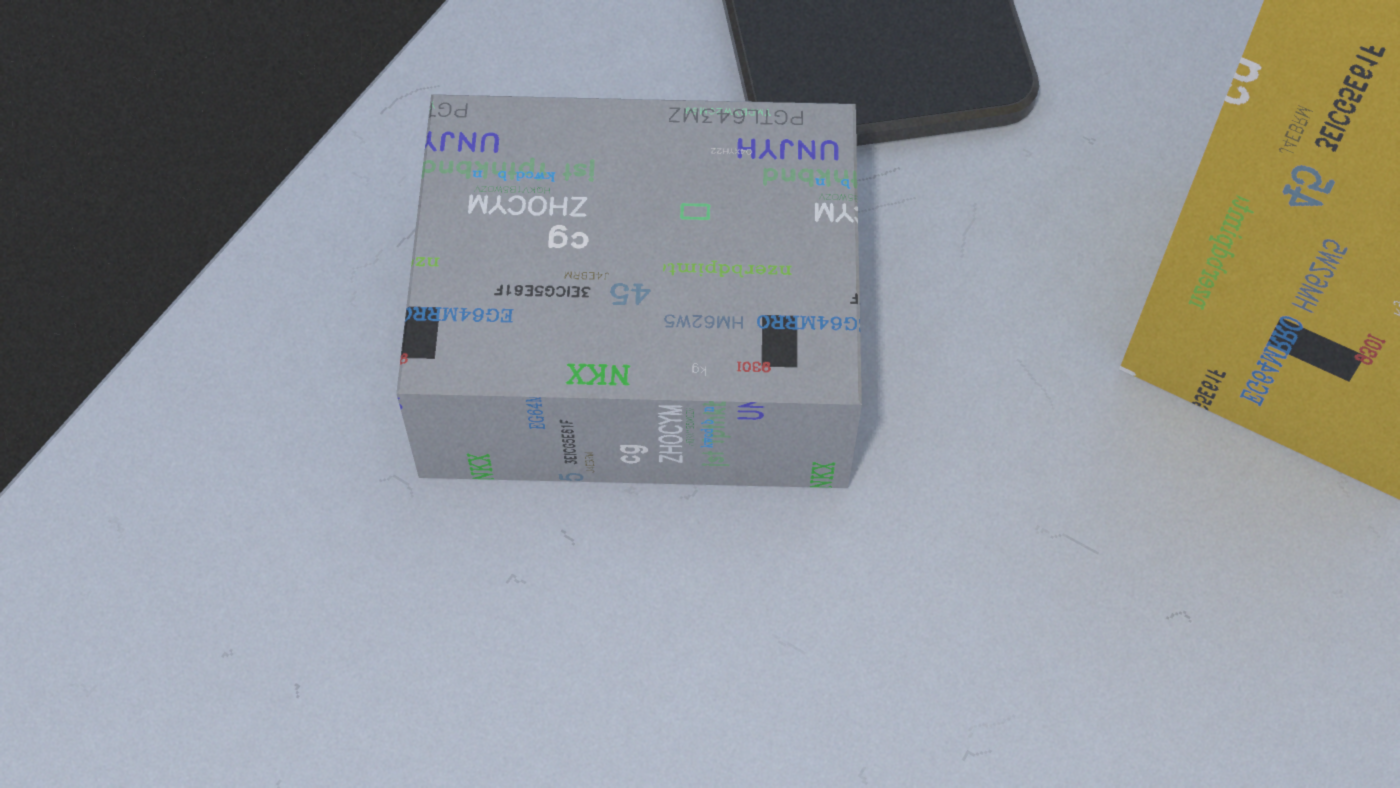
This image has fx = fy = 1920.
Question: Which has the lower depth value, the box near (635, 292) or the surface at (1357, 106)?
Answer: The surface at (1357, 106)

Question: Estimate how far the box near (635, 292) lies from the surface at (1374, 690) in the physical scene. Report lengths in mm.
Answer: 189 millimeters

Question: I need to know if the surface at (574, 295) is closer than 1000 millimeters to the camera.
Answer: Yes

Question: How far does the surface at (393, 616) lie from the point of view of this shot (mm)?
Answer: 440 millimeters

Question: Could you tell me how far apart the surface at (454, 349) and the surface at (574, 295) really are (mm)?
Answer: 30 millimeters

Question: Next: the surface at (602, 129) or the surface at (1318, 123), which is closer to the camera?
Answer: The surface at (1318, 123)

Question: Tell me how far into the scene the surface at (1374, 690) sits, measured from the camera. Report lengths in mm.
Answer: 433 millimeters

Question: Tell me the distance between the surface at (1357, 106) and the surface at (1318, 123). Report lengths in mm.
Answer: 10 millimeters

